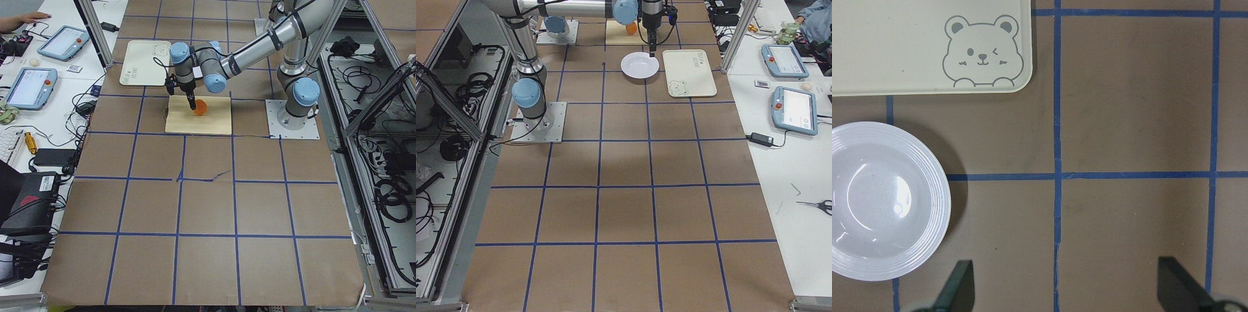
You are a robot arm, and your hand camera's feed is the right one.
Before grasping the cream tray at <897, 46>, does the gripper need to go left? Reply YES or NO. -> YES
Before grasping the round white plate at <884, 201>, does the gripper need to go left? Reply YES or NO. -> YES
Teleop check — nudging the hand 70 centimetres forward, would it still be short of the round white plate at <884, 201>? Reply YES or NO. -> NO
